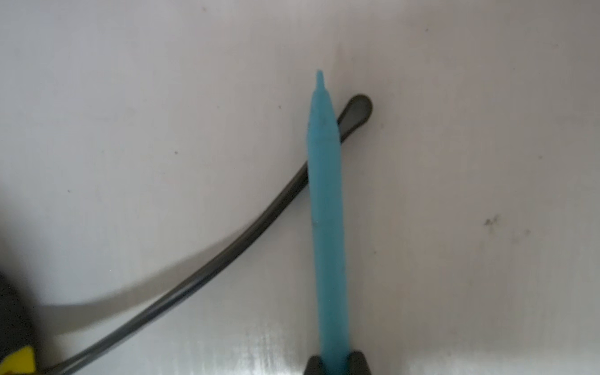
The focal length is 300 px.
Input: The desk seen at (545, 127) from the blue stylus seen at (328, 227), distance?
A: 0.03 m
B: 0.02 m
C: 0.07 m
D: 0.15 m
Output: C
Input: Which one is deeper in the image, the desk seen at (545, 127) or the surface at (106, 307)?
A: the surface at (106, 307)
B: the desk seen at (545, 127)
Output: A
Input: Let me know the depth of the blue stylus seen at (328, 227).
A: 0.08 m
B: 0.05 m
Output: A
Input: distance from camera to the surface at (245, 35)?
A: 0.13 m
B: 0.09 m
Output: B
